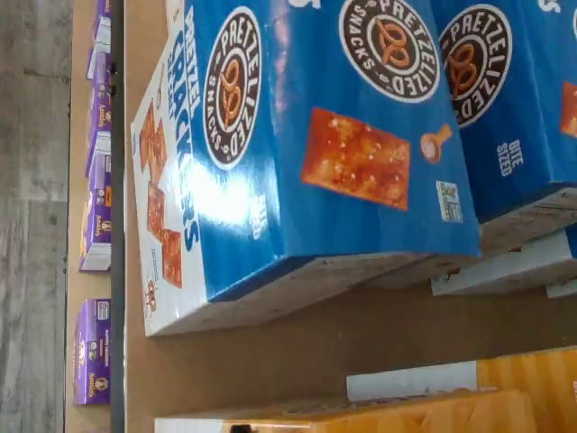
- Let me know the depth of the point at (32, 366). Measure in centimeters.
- 93.5 cm
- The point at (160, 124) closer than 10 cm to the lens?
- no
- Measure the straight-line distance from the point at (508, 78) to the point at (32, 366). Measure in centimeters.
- 93.8 cm
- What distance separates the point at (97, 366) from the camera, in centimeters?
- 72.6 cm
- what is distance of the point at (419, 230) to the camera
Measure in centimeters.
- 16.2 cm
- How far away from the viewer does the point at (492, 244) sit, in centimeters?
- 29.7 cm
